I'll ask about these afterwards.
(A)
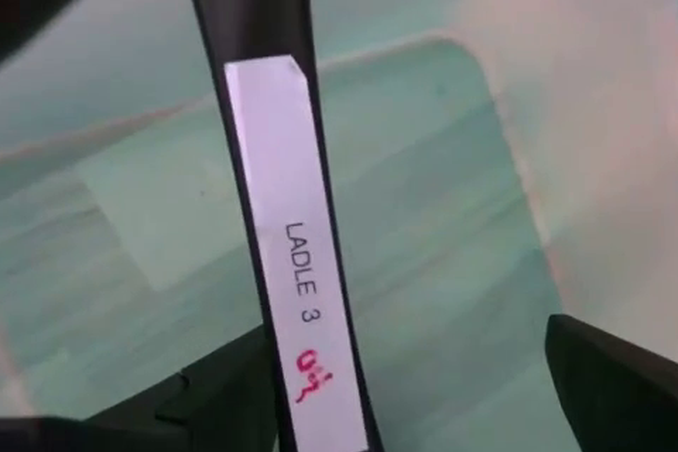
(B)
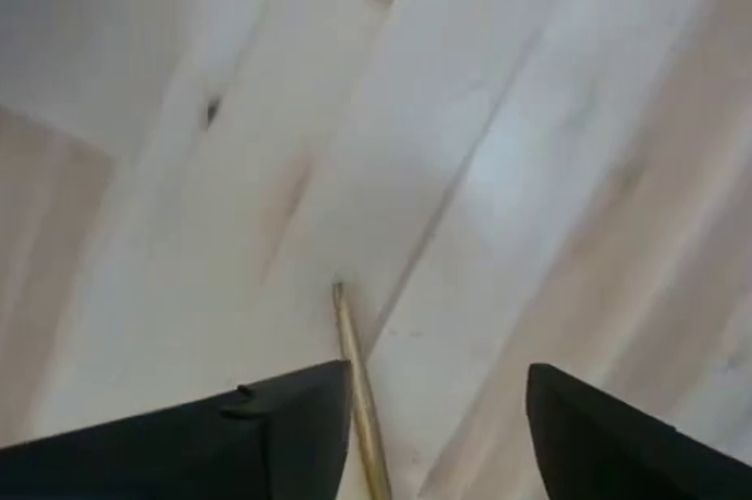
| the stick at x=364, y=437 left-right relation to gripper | left |
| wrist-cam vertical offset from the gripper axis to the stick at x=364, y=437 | down 61 mm |
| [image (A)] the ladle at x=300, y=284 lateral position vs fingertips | left 25 mm |
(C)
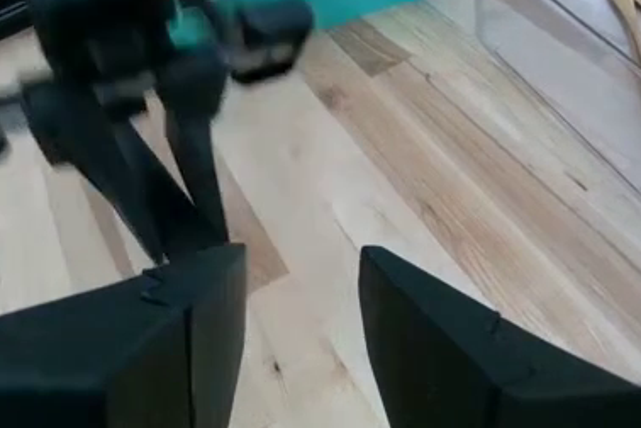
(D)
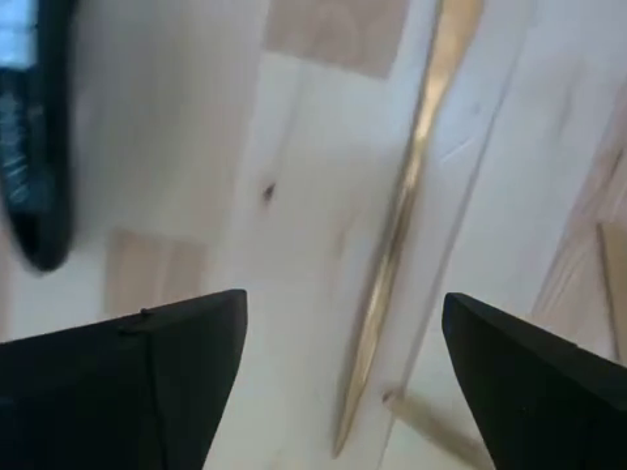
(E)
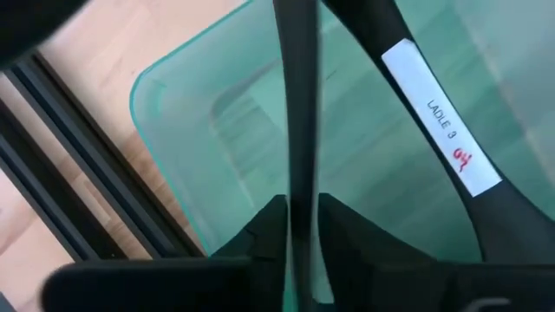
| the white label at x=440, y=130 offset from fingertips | right 54 mm / up 28 mm / forward 11 mm |
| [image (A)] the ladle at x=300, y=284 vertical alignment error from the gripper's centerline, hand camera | up 24 mm |
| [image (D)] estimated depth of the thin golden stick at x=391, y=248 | 169 mm |
